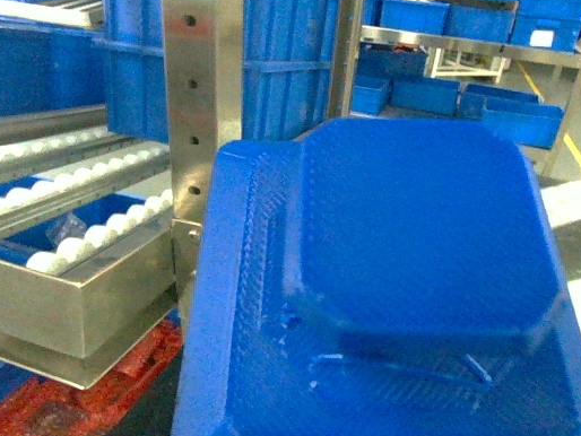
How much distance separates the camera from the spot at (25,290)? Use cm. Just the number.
36.3
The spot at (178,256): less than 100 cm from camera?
Yep
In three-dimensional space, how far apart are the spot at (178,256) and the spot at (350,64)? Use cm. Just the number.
67.1
